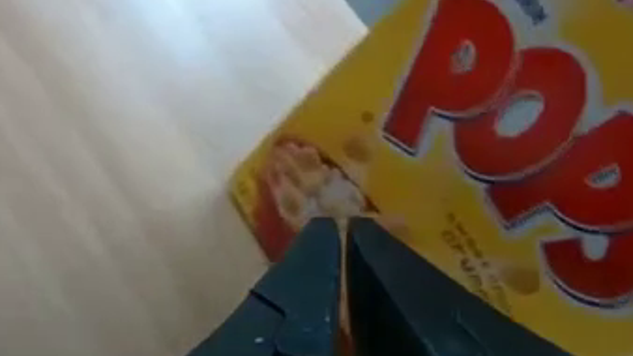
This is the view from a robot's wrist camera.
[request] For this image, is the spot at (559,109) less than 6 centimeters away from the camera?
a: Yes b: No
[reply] b
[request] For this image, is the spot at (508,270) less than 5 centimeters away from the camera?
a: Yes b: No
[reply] b
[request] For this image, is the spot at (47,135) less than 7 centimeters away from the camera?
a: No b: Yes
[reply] a
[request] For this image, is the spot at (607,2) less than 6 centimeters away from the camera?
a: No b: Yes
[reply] a
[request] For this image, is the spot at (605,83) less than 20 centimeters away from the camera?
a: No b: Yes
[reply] b
